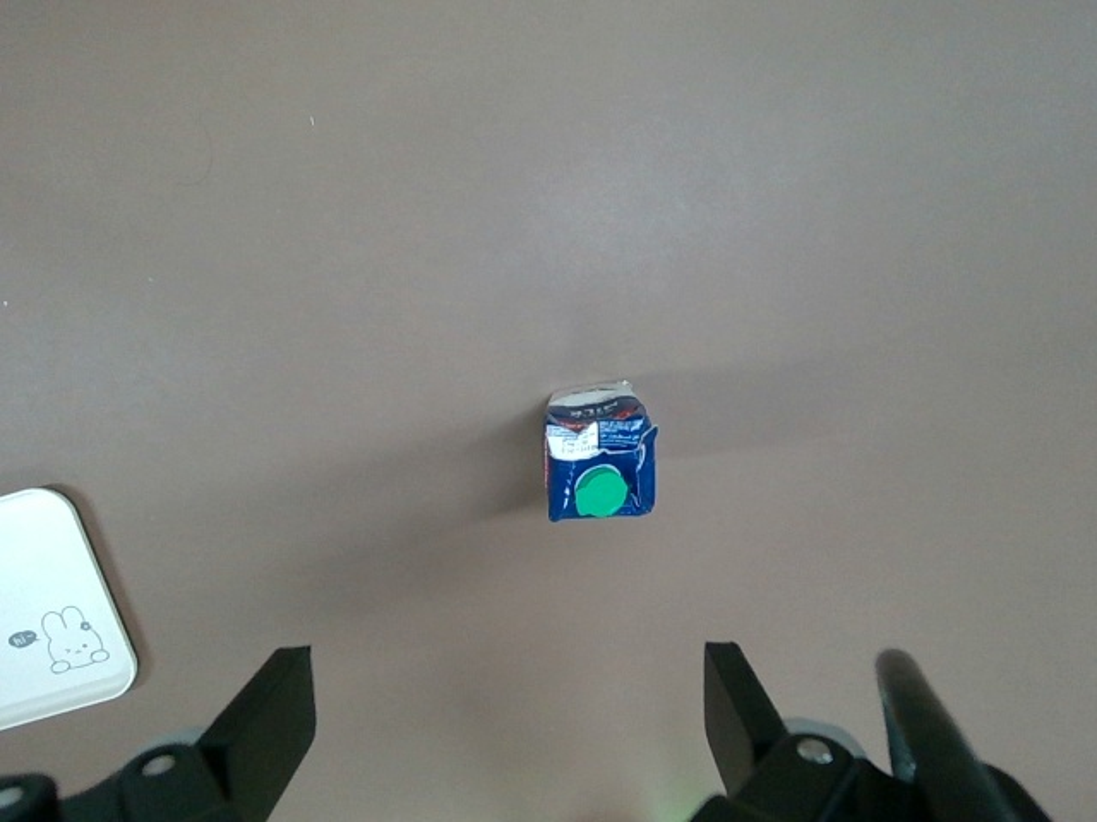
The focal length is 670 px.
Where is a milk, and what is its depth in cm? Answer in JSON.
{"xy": [599, 456], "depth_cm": 41.7}
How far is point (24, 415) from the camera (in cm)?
61.3
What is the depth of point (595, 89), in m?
0.57
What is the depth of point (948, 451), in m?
0.62
